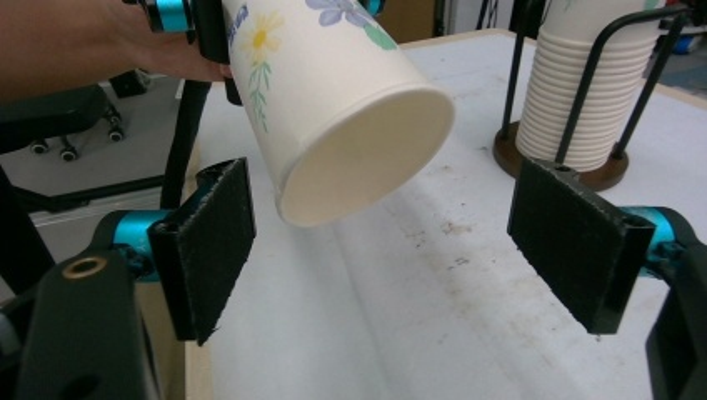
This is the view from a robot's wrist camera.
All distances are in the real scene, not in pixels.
- For the log: distance between the spot at pixel <407, 205> and the spot at pixel <97, 144>? Reply in plain English.
- I get 197.4 centimeters.
- Camera-to-spot at pixel <356, 357> range? Reply in plain English.
- Roughly 19.5 centimeters from the viewpoint.
- Distance, the spot at pixel <379, 325> to the spot at pixel <356, 357>? Reply in plain English.
- They're about 2.3 centimeters apart.
- I'd like to know which is nearer the camera: the spot at pixel <287, 337> or the spot at pixel <537, 200>. Reply in plain English.
- The nearer one is the spot at pixel <537, 200>.
- Checking: how far is the spot at pixel <407, 205> from my camera right now? Reply in plain English.
- 28.7 centimeters.
- Looking at this photo, is the spot at pixel <379, 325> farther from the camera than the spot at pixel <97, 144>?
- No
- Could you estimate how far the spot at pixel <42, 164> is from the camera? Reply in plain English.
- Approximately 164.5 centimeters.
